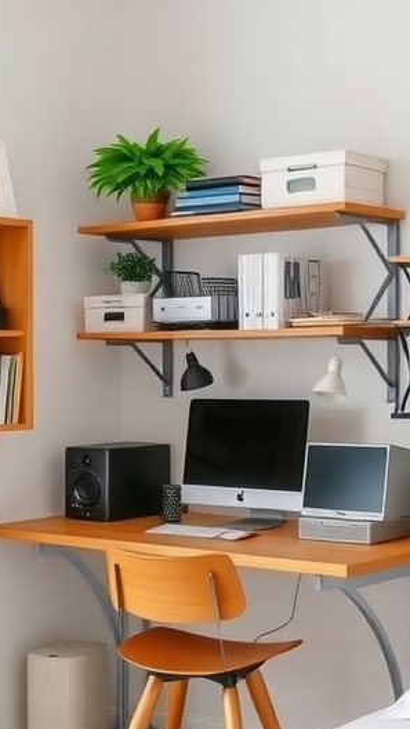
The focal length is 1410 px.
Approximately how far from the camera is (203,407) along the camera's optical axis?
15.1ft

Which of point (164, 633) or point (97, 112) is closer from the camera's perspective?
point (164, 633)

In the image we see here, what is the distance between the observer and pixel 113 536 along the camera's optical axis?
430cm

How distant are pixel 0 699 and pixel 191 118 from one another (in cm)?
205

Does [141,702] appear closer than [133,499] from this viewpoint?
Yes

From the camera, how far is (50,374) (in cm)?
475

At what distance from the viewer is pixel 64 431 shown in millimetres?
4832

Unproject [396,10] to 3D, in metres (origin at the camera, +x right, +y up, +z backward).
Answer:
(0.58, 1.07, -4.30)

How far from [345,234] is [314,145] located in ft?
1.01

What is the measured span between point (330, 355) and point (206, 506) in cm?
72

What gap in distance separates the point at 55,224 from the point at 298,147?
0.86 metres

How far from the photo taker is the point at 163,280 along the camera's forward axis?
480 centimetres

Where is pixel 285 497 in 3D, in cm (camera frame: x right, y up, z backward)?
(25, -41, -436)

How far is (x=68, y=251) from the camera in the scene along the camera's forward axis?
482 centimetres

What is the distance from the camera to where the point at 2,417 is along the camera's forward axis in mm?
4271

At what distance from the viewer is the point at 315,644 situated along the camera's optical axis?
14.9 feet

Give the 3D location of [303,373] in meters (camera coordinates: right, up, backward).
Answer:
(0.32, -0.03, -4.55)

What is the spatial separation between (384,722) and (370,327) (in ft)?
4.48

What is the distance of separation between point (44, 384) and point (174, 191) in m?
0.80

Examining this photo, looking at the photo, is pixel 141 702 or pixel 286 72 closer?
pixel 141 702

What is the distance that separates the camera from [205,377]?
4.54 m
